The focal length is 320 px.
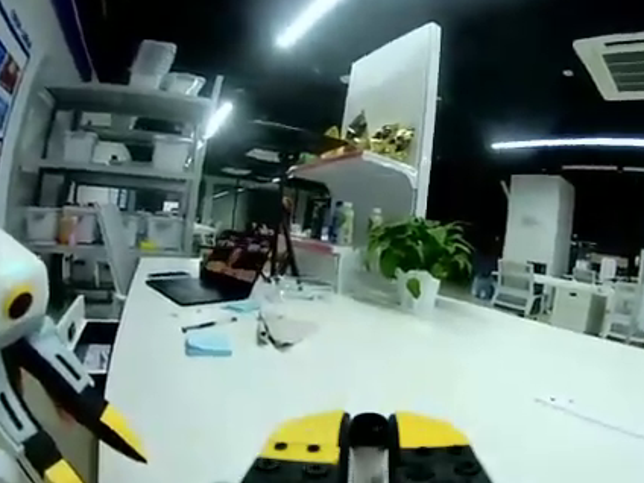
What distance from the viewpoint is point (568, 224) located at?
4.455m

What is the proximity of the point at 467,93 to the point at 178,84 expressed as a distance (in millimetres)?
2821

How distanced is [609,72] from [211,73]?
4122mm

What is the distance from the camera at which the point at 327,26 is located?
2.392m

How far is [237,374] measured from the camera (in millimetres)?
449

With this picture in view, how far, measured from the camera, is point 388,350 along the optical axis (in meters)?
0.621

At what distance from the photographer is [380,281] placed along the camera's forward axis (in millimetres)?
1104

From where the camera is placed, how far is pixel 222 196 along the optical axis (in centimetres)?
685.0

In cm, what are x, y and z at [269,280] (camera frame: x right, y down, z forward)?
(-20.3, 14.7, 121.8)

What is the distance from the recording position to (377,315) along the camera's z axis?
0.901m

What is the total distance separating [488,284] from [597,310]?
2.128 meters

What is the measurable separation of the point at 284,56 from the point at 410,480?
3.615 meters

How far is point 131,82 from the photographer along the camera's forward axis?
1956 millimetres

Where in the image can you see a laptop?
[195,286]

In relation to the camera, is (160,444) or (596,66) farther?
(596,66)

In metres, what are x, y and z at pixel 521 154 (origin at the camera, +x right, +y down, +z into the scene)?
(3.231, -1.508, 4.408)

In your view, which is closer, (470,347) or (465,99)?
(470,347)

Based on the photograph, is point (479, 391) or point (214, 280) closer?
point (479, 391)
